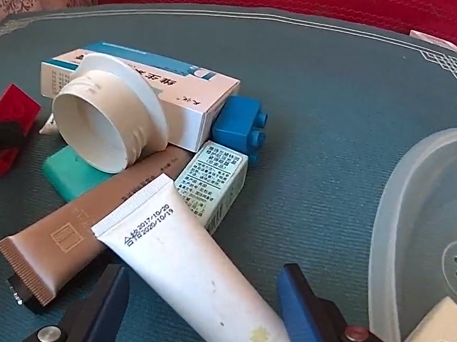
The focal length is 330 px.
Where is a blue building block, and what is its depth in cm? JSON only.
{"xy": [238, 126], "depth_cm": 16.4}
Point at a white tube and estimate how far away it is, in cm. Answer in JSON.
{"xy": [153, 231], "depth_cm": 11.7}
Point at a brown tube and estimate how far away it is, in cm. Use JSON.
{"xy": [48, 252], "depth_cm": 10.9}
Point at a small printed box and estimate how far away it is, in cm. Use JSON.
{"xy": [191, 93], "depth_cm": 16.9}
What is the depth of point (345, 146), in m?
0.200
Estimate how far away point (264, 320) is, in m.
0.104
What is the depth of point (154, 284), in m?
0.113
